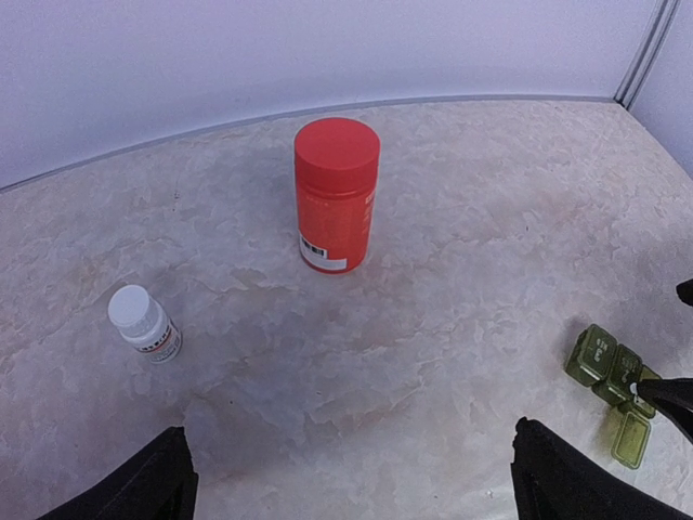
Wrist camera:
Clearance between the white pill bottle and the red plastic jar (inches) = 4.1
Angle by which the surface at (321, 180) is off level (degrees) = 90
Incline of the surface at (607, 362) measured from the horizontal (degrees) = 4
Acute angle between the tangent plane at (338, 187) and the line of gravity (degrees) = 0
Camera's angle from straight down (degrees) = 35
